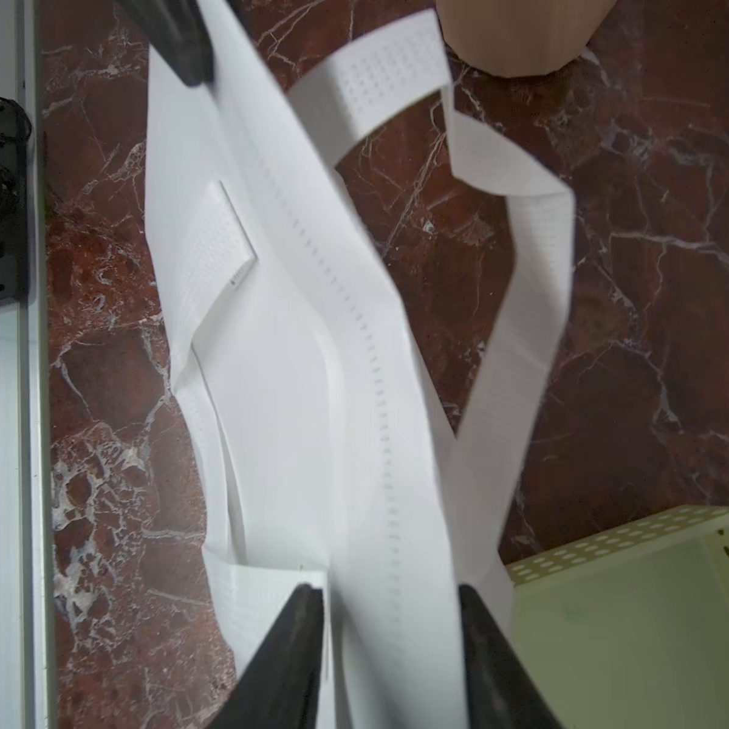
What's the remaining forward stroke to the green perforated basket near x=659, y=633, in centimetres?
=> About 11.3 cm.
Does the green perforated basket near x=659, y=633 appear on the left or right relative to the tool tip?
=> Right.
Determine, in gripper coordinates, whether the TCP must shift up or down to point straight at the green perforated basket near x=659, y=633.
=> Down.
